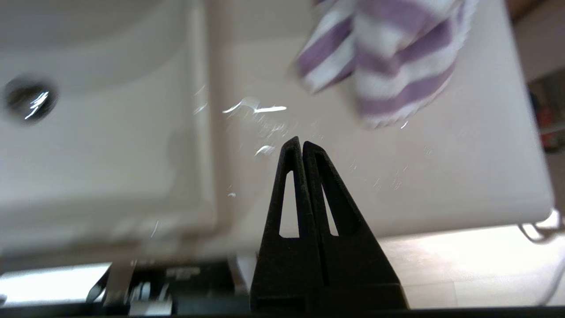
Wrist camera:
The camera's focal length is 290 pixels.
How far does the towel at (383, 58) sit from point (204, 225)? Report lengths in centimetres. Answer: The distance is about 25.8 cm.
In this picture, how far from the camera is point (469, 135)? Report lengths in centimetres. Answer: Roughly 32.9 cm.
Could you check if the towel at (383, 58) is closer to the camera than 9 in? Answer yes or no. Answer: no
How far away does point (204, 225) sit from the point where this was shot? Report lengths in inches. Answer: Around 11.1 in.
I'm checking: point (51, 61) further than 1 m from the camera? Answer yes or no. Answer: no
